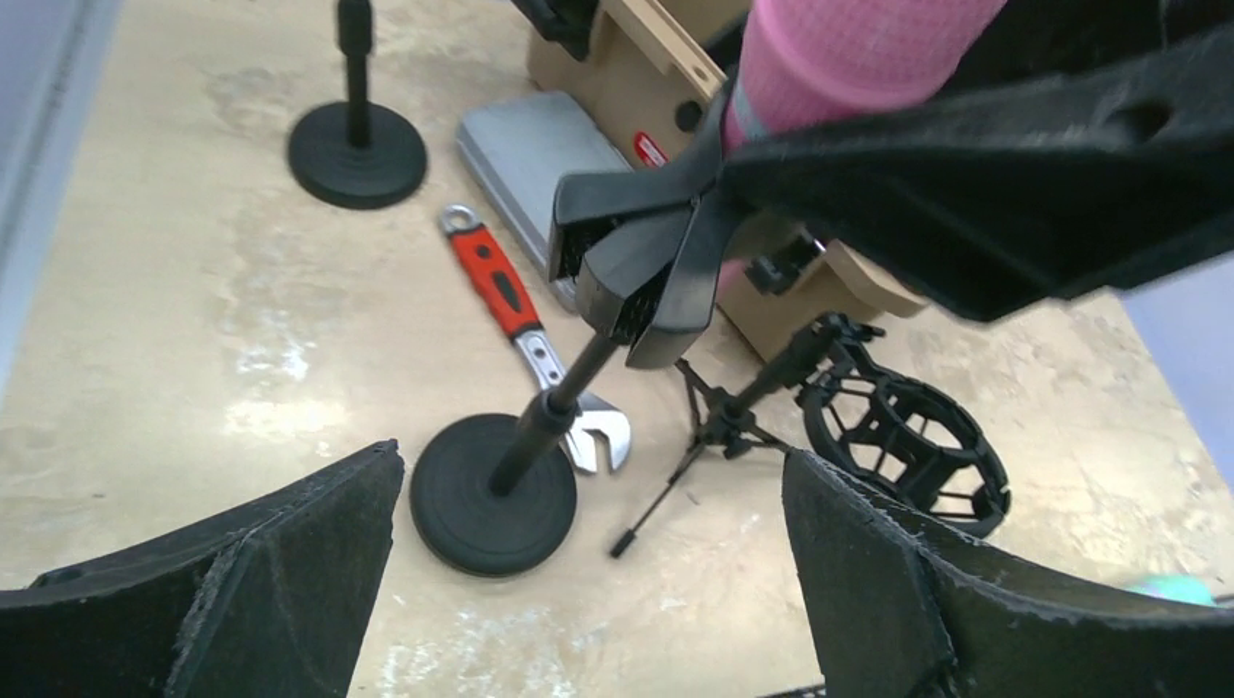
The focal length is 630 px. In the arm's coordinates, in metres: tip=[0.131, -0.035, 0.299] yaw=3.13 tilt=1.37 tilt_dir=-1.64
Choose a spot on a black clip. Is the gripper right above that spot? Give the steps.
Black clip: pixel (641, 277)
Spot straight below the gripper: (466, 614)
Gap right in the picture ≈ 0.006 m
Gap up in the picture ≈ 0.041 m
Picture right, in the arm's axes = (cos(yaw), sin(yaw)) = (cos(3.13), sin(3.13)) = (-1.000, 0.012)
Picture up, in the arm's axes = (-sin(yaw), cos(yaw)) = (-0.012, -1.000)
Move = gap right × picture right + gap up × picture up = 0.006 × (-1.000, 0.012) + 0.041 × (-0.012, -1.000) = (-0.006, -0.041) m
Target = tip + move = (0.131, -0.035) + (-0.006, -0.041) = (0.125, -0.076) m
Length of the move = √((-0.006)² + (-0.041)²) = 0.041 m
Lined up (within 0.02 m)? 0.041 ≥ 0.02, so no
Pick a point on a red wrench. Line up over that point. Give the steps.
Red wrench: pixel (502, 291)
Spot straight below the gripper: (466, 614)
Gap right in the picture ≈ -0.004 m
Gap up in the picture ≈ 0.234 m
Picture right, in the arm's axes = (cos(yaw), sin(yaw)) = (cos(3.13), sin(3.13)) = (-1.000, 0.012)
Picture up, in the arm's axes = (-sin(yaw), cos(yaw)) = (-0.012, -1.000)
Move = gap right × picture right + gap up × picture up = -0.004 × (-1.000, 0.012) + 0.234 × (-0.012, -1.000) = (0.001, -0.234) m
Target = tip + move = (0.131, -0.035) + (0.001, -0.234) = (0.132, -0.269) m
Length of the move = √(0.001² + (-0.234)²) = 0.234 m
Lined up before the move (within 0.02 m)? 0.234 ≥ 0.02, so no
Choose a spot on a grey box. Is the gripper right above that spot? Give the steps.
Grey box: pixel (531, 146)
Spot straight below the gripper: (466, 614)
Gap right in the picture ≈ 0.003 m
Gap up in the picture ≈ 0.363 m
Picture right, in the arm's axes = (cos(yaw), sin(yaw)) = (cos(3.13), sin(3.13)) = (-1.000, 0.012)
Picture up, in the arm's axes = (-sin(yaw), cos(yaw)) = (-0.012, -1.000)
Move = gap right × picture right + gap up × picture up = 0.003 × (-1.000, 0.012) + 0.363 × (-0.012, -1.000) = (-0.007, -0.363) m
Target = tip + move = (0.131, -0.035) + (-0.007, -0.363) = (0.124, -0.398) m
Length of the move = √((-0.007)² + (-0.363)²) = 0.363 m
Lined up (within 0.02 m)? 0.363 ≥ 0.02, so no
